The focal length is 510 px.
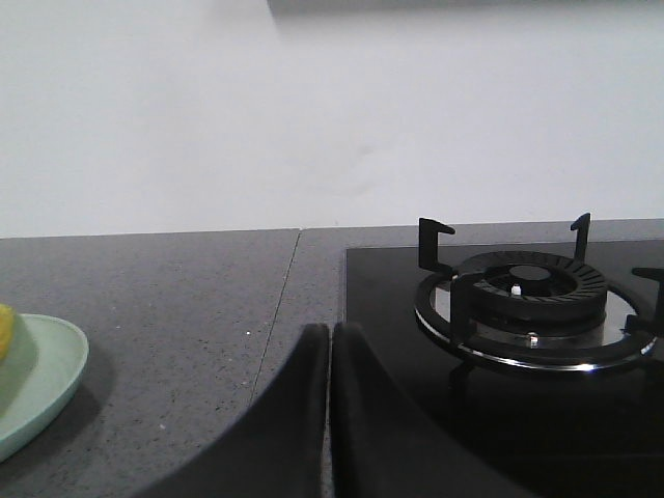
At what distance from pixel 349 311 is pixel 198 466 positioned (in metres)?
0.376

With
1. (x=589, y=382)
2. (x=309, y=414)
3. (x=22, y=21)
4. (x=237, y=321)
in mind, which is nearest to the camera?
(x=309, y=414)

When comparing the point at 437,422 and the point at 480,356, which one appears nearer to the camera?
the point at 437,422

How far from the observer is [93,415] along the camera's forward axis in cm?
32.2

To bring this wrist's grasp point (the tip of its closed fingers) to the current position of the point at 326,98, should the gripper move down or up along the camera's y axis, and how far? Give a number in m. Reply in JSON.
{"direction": "up", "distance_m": 0.197}

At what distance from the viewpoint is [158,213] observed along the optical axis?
692 millimetres

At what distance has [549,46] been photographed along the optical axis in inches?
24.34

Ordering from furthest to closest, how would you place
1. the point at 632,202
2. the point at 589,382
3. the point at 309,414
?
the point at 632,202
the point at 589,382
the point at 309,414

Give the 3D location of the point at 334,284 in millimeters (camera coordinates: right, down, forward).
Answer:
(2, 53, 508)

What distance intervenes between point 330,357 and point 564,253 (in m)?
0.501

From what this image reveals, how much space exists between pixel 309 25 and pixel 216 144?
7.40 inches

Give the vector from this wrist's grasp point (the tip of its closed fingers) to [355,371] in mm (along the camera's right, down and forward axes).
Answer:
(4, -4, -26)

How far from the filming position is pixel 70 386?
304mm

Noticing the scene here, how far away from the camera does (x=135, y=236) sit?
68.7 centimetres

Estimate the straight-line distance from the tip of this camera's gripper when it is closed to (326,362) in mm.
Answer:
22

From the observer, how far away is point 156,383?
1.158 ft

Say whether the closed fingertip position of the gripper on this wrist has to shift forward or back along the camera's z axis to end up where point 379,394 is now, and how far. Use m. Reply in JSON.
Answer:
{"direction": "back", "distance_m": 0.034}

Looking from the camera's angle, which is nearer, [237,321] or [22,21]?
[237,321]

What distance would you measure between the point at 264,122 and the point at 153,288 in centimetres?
25.7

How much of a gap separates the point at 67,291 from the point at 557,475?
1.530 ft

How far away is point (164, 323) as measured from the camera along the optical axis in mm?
441

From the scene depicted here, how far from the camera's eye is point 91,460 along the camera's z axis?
28.4cm

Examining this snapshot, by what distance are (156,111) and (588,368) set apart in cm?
55.7

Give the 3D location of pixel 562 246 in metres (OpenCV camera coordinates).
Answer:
(0.252, 0.017, 0.565)

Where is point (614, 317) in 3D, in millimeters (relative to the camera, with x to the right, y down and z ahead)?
(211, 65, 387)

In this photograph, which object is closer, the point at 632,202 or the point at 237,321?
the point at 237,321

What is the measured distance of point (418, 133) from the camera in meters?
0.652
